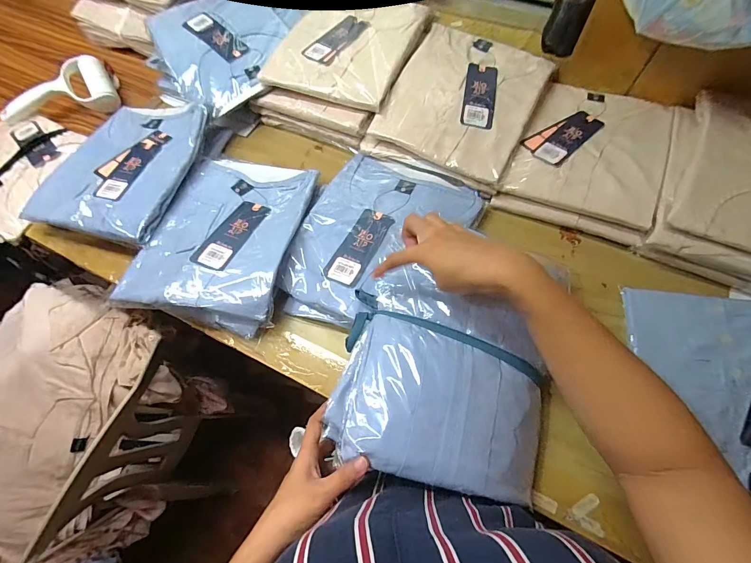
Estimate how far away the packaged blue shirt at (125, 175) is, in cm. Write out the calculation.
Opposite edges: (21, 217), (205, 109)
Real span ≈ 33.2 cm
Apparent span = sqrt((205 - 21)^2 + (217 - 109)^2) = 213 px
Focal length ≈ 350 px
Depth = focal length * real span / apparent span = 350 * 33.2 / 213 = 54.6 cm
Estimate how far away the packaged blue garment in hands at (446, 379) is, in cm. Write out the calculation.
Opposite edges: (327, 402), (538, 450)
Real span ≈ 22.3 cm
Apparent span = sqrt((538 - 327)^2 + (450 - 402)^2) = 216 px
Depth = focal length * real span / apparent span = 350 * 22.3 / 216 = 36.1 cm
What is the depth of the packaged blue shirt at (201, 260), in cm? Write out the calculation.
Opposite edges: (238, 161), (185, 318)
Real span ≈ 22.9 cm
Apparent span = sqrt((238 - 185)^2 + (318 - 161)^2) = 166 px
Depth = focal length * real span / apparent span = 350 * 22.9 / 166 = 48.3 cm
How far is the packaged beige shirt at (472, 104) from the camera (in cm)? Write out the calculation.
Opposite edges: (490, 41), (430, 162)
Real span ≈ 20.8 cm
Apparent span = sqrt((490 - 430)^2 + (162 - 41)^2) = 135 px
Depth = focal length * real span / apparent span = 350 * 20.8 / 135 = 53.9 cm
